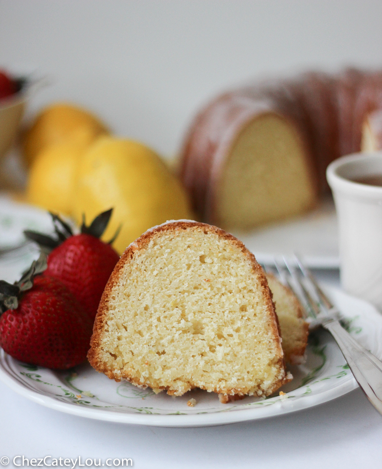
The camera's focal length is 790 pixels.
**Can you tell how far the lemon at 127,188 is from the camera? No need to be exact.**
about 49 centimetres

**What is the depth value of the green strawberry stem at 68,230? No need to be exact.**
about 40 centimetres

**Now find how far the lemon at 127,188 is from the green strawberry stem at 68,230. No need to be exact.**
about 10 centimetres

